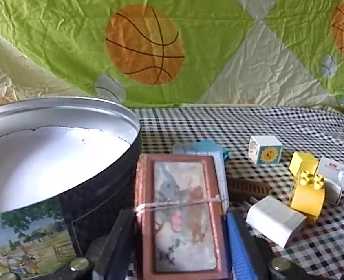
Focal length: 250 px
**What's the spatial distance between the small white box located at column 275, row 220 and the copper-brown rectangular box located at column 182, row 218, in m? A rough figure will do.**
The distance is about 0.13 meters.

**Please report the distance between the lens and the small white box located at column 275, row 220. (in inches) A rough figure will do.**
Around 8 inches.

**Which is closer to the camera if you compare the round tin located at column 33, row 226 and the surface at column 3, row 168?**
That's the round tin located at column 33, row 226.

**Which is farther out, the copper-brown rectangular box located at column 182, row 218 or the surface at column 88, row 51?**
The surface at column 88, row 51 lies farther out.

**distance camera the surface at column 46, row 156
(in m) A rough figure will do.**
It's roughly 0.30 meters from the lens.

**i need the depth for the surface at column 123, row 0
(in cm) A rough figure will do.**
Looks like 39 centimeters.

